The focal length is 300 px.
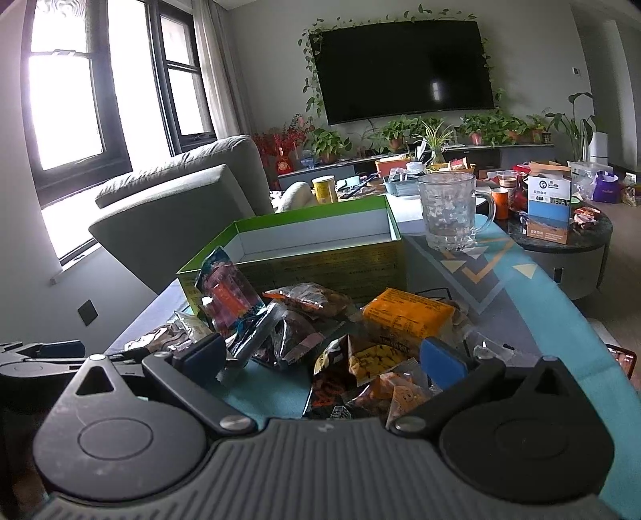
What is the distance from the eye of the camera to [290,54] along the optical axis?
2225 millimetres

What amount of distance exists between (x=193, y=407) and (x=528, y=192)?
0.938m

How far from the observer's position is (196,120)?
215.4cm

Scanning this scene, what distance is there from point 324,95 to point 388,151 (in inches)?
30.51

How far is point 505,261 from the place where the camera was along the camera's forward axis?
33.5 centimetres

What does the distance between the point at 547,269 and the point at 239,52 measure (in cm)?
296.0

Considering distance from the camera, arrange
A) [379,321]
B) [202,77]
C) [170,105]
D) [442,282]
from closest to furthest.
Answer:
[379,321]
[442,282]
[170,105]
[202,77]

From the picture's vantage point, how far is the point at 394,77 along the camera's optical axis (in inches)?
86.96

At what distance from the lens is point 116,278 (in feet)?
3.806

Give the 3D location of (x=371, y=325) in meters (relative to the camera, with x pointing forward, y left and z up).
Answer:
(0.255, -0.041, -0.052)

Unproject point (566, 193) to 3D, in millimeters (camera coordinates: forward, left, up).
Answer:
(606, -677, 203)

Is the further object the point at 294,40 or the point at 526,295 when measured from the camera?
the point at 294,40

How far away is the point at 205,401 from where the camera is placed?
0.065 metres

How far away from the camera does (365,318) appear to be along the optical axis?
0.852ft

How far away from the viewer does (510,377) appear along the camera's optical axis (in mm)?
74

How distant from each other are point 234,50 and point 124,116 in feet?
4.817

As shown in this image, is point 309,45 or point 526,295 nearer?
point 526,295

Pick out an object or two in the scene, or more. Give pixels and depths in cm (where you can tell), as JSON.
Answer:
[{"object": "orange packet", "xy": [405, 316], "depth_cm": 23.4}, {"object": "clear glass mug", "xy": [451, 210]}]
